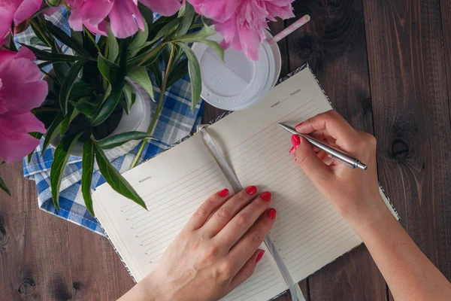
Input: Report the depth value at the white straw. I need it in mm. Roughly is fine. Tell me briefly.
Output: I'd say 637 millimetres.
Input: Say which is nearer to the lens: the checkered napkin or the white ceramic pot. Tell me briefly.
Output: The white ceramic pot is closer.
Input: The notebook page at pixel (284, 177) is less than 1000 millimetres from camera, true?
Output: Yes.
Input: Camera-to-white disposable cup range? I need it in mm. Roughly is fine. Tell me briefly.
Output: Roughly 738 millimetres from the viewpoint.
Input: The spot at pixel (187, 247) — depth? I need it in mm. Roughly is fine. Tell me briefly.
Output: 758 millimetres, roughly.
